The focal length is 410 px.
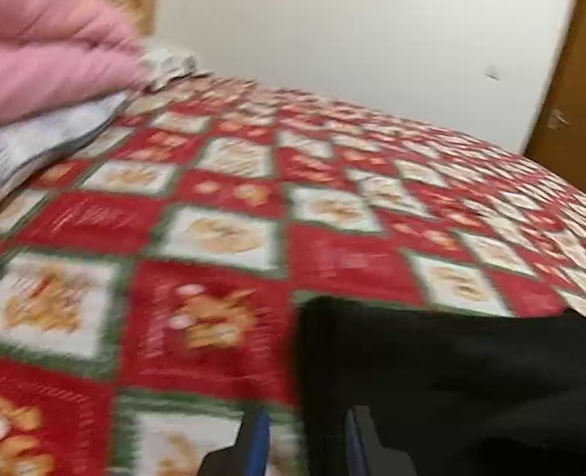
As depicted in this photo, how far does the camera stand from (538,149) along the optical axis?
98.83 inches

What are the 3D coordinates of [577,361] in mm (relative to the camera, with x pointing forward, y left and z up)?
(233, -211, -80)

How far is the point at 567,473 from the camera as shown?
0.157 meters

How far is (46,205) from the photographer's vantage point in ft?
0.921

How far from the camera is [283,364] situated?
19.7 centimetres

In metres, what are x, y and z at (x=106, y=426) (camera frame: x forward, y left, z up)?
(0.147, 0.082, -0.078)

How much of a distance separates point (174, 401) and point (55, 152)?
0.296 metres

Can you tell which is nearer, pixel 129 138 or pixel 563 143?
pixel 129 138

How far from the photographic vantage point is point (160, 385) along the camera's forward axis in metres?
0.171

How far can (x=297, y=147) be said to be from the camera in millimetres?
586

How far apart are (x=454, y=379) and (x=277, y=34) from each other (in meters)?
2.304

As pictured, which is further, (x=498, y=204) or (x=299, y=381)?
(x=498, y=204)

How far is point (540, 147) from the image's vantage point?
250.3 cm

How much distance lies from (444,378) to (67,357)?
19.4 cm

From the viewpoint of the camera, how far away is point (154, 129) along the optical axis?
54.1 centimetres

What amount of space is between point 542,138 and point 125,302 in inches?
120.15

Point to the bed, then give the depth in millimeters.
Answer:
(211,235), 288 millimeters

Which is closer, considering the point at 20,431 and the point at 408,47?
the point at 20,431
